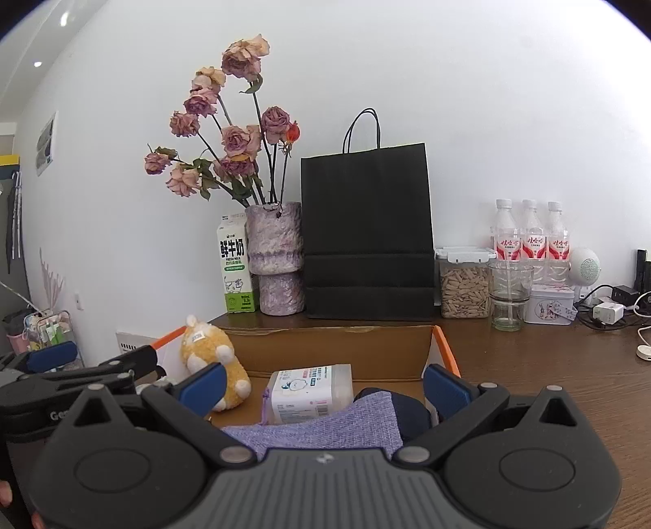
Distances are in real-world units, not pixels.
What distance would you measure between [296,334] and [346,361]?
2.71 inches

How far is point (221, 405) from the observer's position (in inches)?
11.41

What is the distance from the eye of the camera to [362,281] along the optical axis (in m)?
0.576

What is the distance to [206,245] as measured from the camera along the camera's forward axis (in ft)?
2.686

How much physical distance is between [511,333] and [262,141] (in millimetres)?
566

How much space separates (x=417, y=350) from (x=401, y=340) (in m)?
0.024

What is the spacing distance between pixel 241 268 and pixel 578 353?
0.689 metres

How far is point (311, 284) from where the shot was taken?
0.612 meters

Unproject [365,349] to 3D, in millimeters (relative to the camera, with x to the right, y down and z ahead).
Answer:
(45, 65, 346)

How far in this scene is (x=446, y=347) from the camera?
261 mm

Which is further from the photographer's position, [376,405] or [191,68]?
[191,68]

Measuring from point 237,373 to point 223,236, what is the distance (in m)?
0.452

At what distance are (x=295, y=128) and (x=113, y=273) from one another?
1014mm

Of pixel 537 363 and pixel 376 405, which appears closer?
pixel 376 405

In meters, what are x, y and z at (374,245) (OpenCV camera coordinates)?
(0.090, -0.090, 0.554)

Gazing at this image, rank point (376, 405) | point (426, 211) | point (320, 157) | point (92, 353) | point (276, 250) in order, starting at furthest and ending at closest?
1. point (92, 353)
2. point (276, 250)
3. point (320, 157)
4. point (426, 211)
5. point (376, 405)

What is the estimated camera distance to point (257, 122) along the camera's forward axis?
2.232 feet

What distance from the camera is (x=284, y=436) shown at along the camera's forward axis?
220mm

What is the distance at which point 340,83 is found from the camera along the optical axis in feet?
1.939

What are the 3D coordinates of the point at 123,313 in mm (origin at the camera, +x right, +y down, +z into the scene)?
(-844, 83, 1055)

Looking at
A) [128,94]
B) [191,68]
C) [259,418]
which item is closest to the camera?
[259,418]

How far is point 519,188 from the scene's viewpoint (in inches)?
20.64

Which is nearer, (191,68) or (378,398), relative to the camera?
(378,398)
